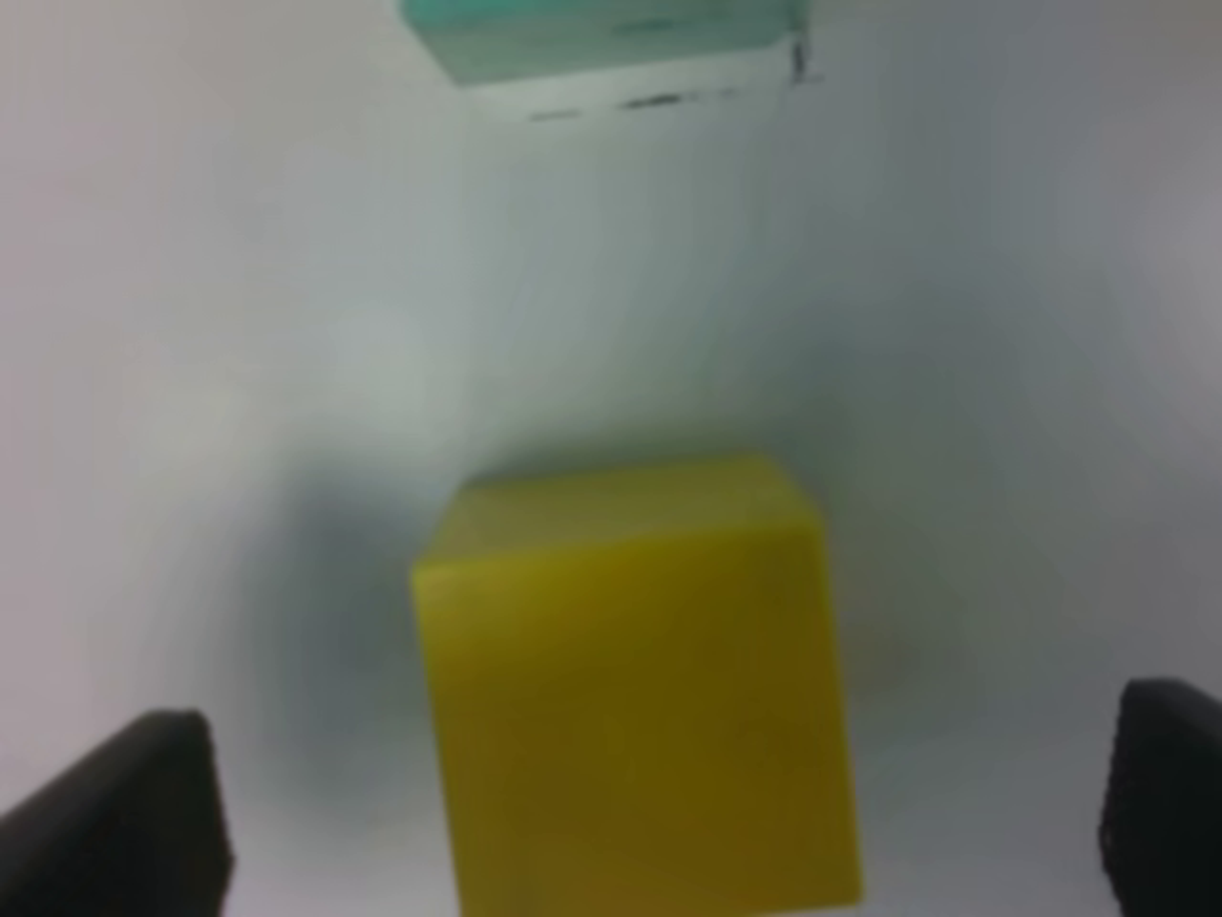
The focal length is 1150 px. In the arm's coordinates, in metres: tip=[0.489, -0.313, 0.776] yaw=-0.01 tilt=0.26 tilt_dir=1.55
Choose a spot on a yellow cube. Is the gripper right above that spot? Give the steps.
Yellow cube: at (638, 690)
Going straight down, the gripper lands at: (651, 761)
Gap right in the picture ≈ -0.001 m
Gap up in the picture ≈ 0.009 m
Picture right, in the arm's axes = (cos(yaw), sin(yaw)) = (cos(-0.01), sin(-0.01)) = (1.000, -0.010)
Picture up, in the arm's axes = (-sin(yaw), cos(yaw)) = (0.010, 1.000)
Move = gap right × picture right + gap up × picture up = -0.001 × (1.000, -0.010) + 0.009 × (0.010, 1.000) = (-0.001, 0.009) m
New position = tip + move = (0.489, -0.313) + (-0.001, 0.009) = (0.488, -0.304) m
Distance to move = √((-0.001)² + 0.009²) = 0.009 m
Lined up (within 0.02 m)? 0.009 < 0.02, so yes
